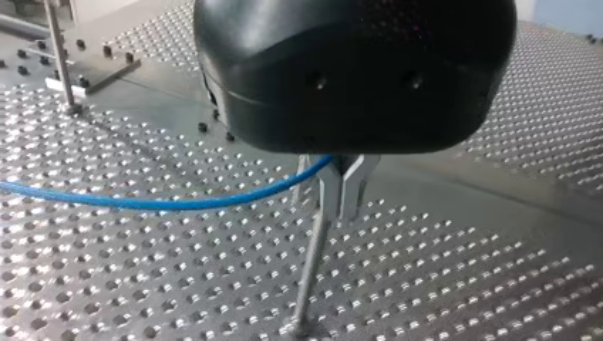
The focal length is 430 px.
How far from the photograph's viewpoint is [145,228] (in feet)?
1.056

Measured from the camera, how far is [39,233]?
0.302m

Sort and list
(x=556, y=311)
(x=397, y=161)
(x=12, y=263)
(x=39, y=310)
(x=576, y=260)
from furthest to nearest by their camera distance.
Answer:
(x=397, y=161), (x=576, y=260), (x=556, y=311), (x=12, y=263), (x=39, y=310)

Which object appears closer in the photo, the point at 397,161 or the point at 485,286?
the point at 485,286

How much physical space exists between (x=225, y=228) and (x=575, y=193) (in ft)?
1.180

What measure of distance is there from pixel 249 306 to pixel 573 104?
59.0 cm

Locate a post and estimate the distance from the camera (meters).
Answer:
(309, 273), 0.243 meters

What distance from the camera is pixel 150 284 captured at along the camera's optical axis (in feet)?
0.928

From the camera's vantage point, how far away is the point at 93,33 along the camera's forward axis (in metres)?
0.567

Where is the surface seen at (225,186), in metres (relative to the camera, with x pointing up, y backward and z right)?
(-0.006, -0.372, -0.069)

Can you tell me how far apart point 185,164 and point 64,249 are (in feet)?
0.405

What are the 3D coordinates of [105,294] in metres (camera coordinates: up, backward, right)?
(-0.072, -0.273, -0.125)

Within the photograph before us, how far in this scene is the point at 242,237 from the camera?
328mm

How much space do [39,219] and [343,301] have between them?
0.225m

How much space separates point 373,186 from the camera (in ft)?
1.328

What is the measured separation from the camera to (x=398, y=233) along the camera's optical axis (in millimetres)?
359

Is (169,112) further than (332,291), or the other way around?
(169,112)

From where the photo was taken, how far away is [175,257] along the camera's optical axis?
0.304 m
